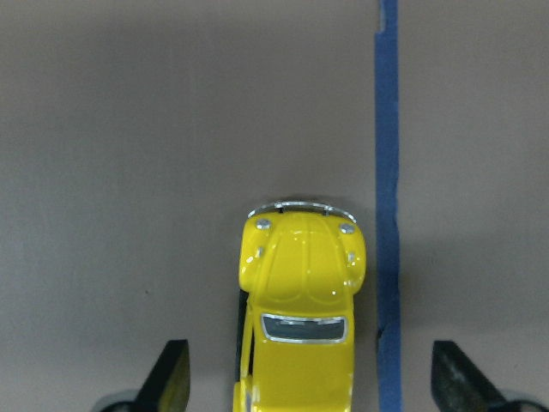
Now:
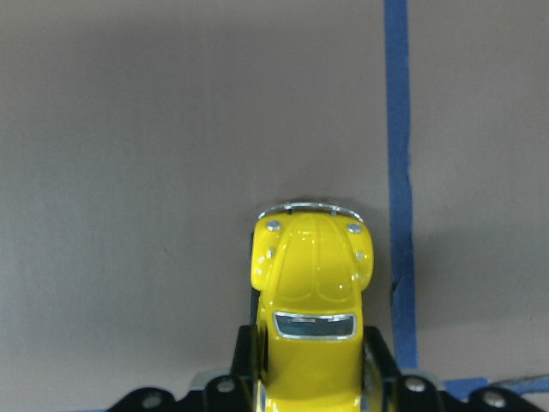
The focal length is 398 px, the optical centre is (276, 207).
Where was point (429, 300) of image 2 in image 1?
[415, 347]
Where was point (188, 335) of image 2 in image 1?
hidden
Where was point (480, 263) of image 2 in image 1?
[467, 309]
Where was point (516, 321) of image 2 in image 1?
[502, 368]
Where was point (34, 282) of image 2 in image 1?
[10, 323]
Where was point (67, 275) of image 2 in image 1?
[44, 316]
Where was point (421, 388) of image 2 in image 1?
on the gripper
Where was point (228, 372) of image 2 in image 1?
on the gripper
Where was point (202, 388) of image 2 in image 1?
on the gripper
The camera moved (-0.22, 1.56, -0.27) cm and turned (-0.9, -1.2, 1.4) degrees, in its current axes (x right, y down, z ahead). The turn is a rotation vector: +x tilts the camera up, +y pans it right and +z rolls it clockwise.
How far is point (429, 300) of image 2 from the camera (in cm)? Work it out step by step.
In image 1: (415, 347)
Lens distortion: small
Corrected for the turn = (415, 347) rotated by (0.9, 1.2, -1.4) degrees = (427, 338)
Parallax in y = 338 - 300 = 38 px
Pixels from centre = 338 - 207 = 131 px
Depth = (focal length * move down - pixels from centre * move ahead) / parallax = (398 * 1.56 - 131 * (-0.27)) / 38 = (620.88 - (-35.37)) / 38 = 656.25 / 38 = 17.3 cm
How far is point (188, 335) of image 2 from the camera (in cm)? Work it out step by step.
In image 1: hidden, so can't triangulate
Estimated depth ≈ 17.5 cm
